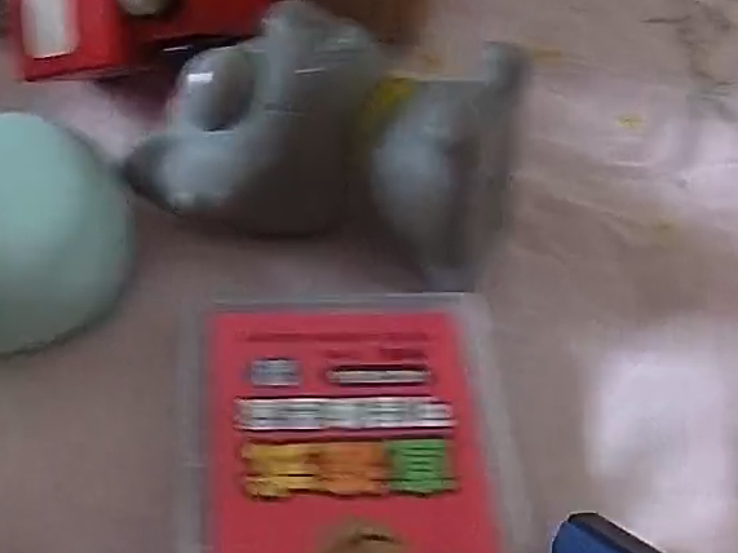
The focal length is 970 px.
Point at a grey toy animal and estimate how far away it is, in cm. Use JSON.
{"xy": [295, 129], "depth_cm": 17.5}
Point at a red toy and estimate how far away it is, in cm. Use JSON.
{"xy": [94, 8], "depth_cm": 19.9}
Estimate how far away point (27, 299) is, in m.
0.170
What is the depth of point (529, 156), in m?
0.218
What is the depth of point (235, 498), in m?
0.149
